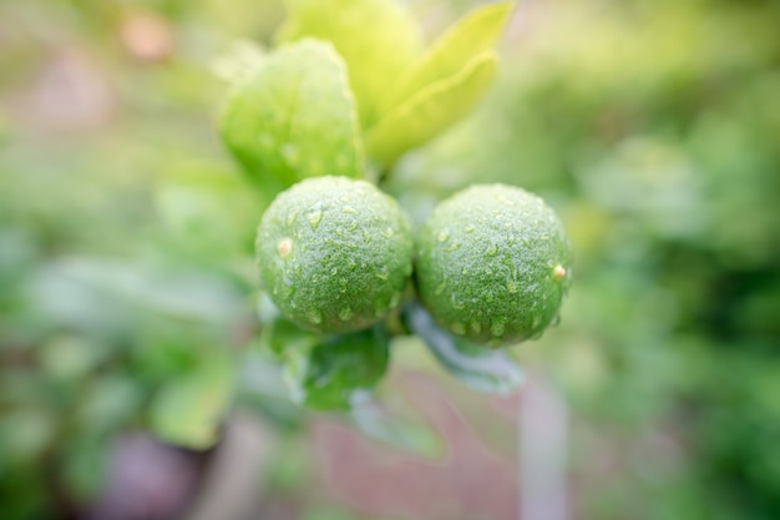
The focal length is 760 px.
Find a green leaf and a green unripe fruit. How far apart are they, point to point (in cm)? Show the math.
Green leaf: at (293, 117), depth: about 20.6 cm
Green unripe fruit: at (492, 264), depth: about 18.2 cm
Difference in the image plane: about 6.4 cm
Depth difference = 20.6 - 18.2 = 2.4 cm
Distance = sqrt(difference in the image plane^2 + depth difference^2) = sqrt(6.4^2 + 2.4^2) = 6.8 cm
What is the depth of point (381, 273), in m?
0.185
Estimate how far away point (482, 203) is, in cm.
19.0
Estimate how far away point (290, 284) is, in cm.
18.6
